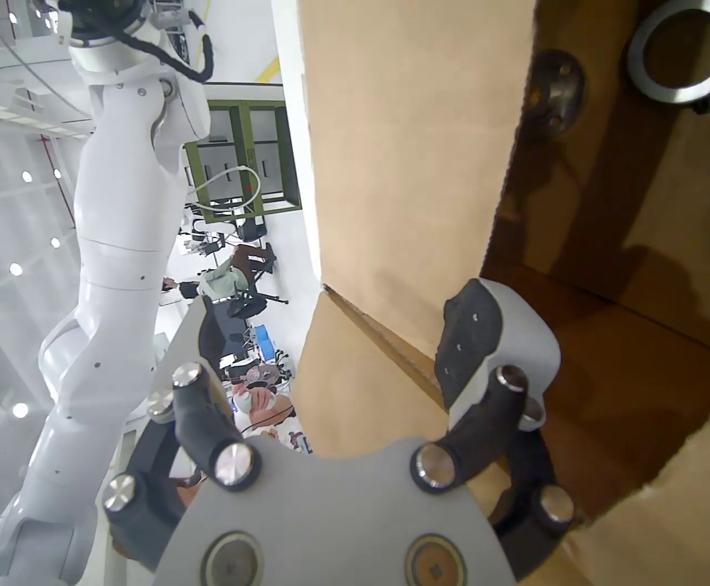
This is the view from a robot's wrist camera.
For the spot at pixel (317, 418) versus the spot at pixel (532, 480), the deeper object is the spot at pixel (317, 418).
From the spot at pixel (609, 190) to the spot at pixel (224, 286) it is 130 inches.
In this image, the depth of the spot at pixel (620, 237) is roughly 6 inches.
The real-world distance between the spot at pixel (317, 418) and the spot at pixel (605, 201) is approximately 10 inches.
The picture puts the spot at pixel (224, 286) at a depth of 121 inches.
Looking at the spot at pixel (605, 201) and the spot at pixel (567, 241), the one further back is the spot at pixel (567, 241).
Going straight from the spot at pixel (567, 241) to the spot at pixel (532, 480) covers 7 inches.
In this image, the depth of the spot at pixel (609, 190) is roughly 6 inches.
